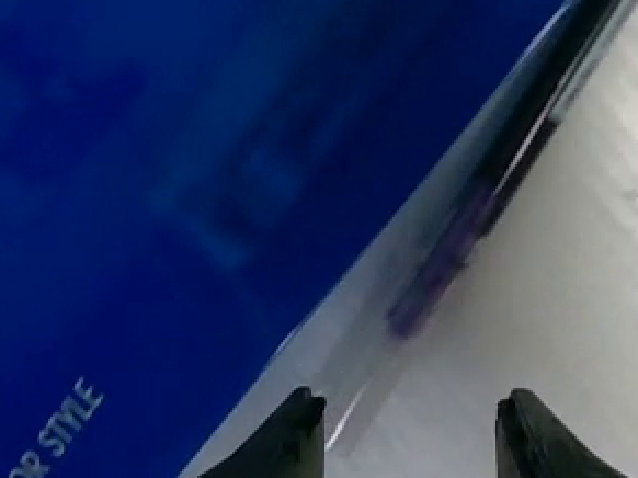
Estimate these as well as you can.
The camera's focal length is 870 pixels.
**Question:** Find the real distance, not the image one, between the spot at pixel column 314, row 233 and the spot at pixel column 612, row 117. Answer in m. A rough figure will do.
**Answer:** 0.06 metres

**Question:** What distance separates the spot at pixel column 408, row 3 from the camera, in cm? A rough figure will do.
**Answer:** 17 centimetres

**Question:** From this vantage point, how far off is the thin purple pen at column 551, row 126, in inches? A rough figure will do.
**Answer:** 7 inches

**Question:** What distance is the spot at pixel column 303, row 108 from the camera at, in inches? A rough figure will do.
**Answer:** 7 inches

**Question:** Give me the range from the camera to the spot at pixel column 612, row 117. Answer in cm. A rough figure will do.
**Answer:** 16 centimetres

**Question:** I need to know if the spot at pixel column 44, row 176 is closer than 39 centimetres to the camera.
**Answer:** yes

